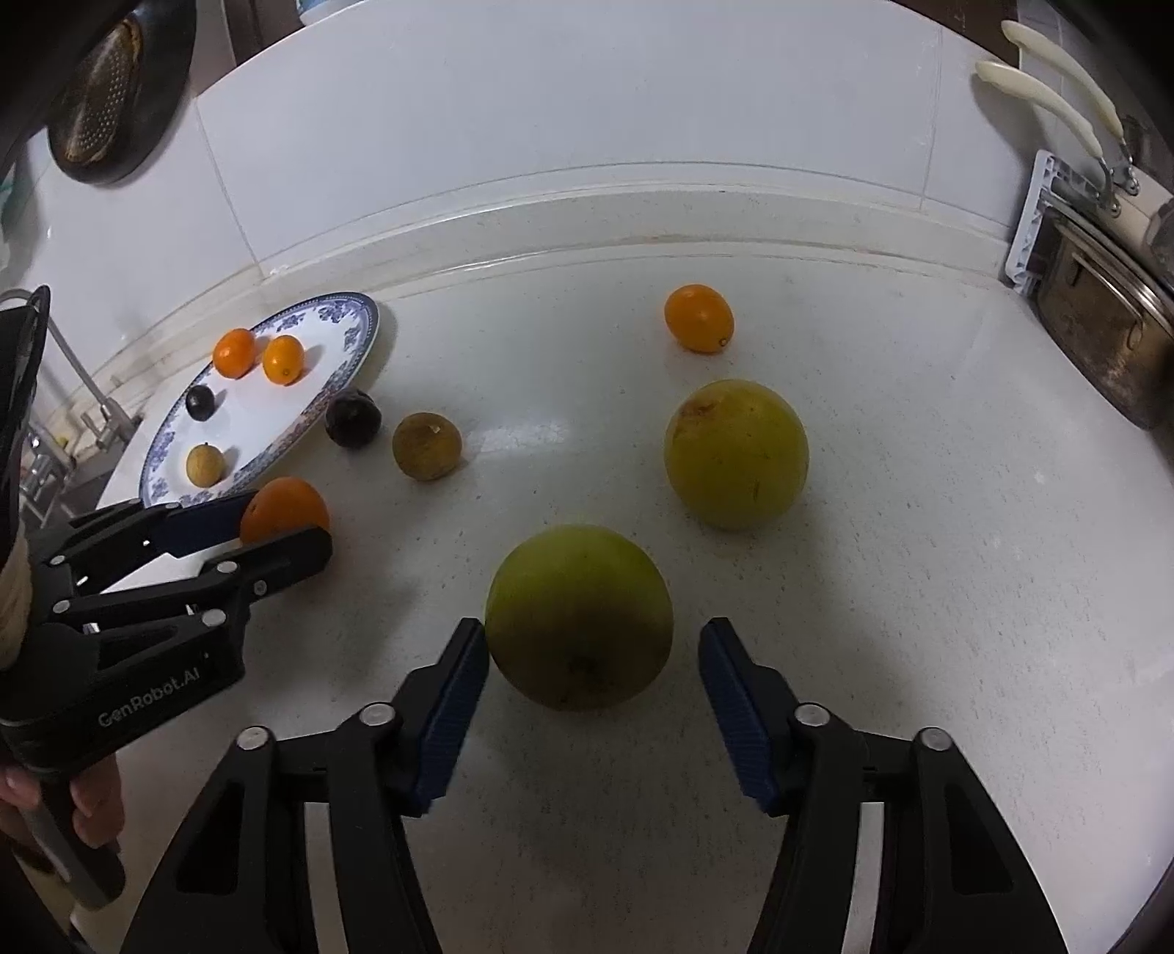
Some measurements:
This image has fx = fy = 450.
Q: At what distance from the camera does the small orange fruit at column 698, row 316 appear?
a) 0.198 m b) 0.127 m
A: a
Q: Pick the farther one: the yellow fruit at column 210, row 475 or the green round fruit at column 577, row 607.
a) the green round fruit b) the yellow fruit
A: b
Q: Could you tell me the width of the green round fruit at column 577, row 607?
a) 0.045 m b) 0.065 m c) 0.031 m d) 0.093 m
A: a
Q: What's the length of the vector from the yellow fruit at column 210, row 475 to the green round fruit at column 577, row 607?
a) 0.237 m b) 0.129 m
A: a
